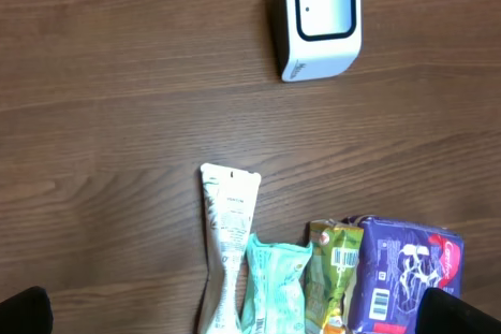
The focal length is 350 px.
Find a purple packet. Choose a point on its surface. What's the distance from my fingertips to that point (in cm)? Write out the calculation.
Where the fingertips would meet: pixel (224, 307), depth ≈ 9.5 cm
Purple packet: pixel (411, 252), depth ≈ 38.6 cm
Ahead = object depth - fingertip depth = 38.6 - 9.5 = 29.1 cm
Right of the fingertips ≈ 20.5 cm
Down from the fingertips ≈ 4.3 cm
Straight-line distance = √(ahead² + right² + down²) = √(29.1² + 20.5² + 4.3²) = 35.9 cm
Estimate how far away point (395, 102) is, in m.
0.47
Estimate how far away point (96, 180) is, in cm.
39.9
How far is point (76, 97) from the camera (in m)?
0.41
